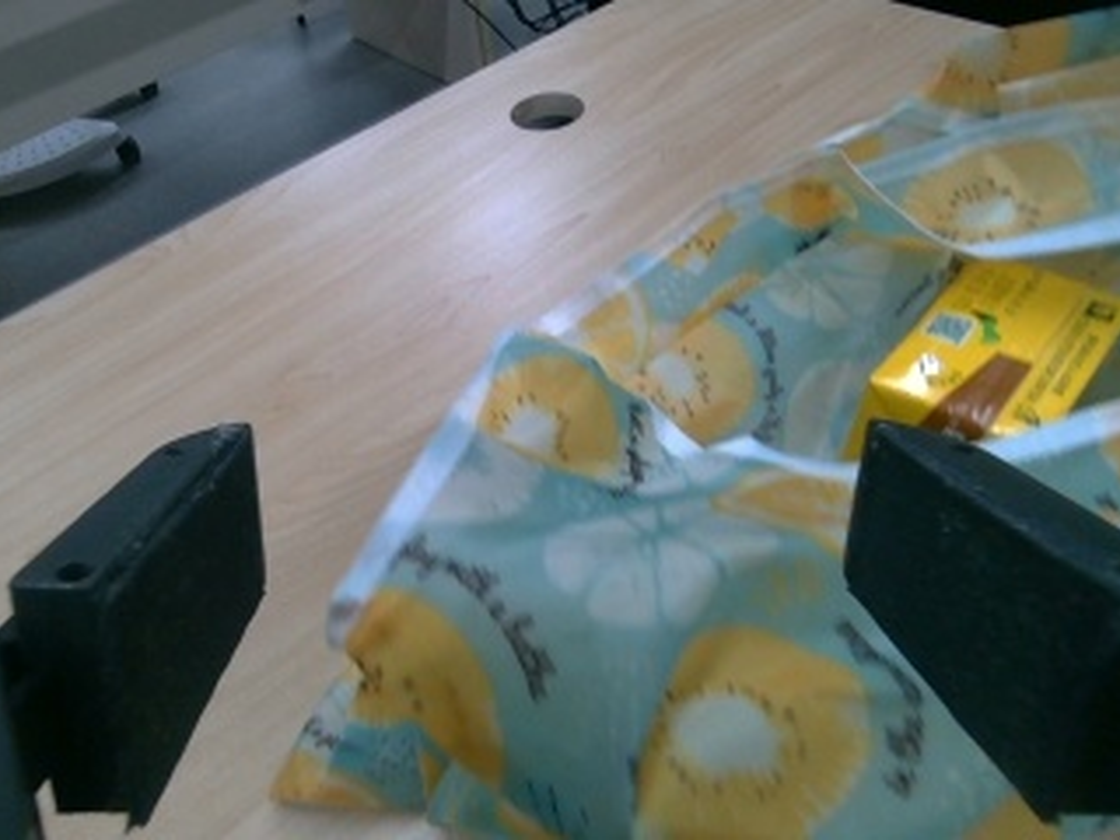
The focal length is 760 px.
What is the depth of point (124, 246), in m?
1.51
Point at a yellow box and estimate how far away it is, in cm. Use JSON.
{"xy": [999, 344], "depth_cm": 18.9}
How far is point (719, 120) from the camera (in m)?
0.47
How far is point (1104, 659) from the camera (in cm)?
6.1
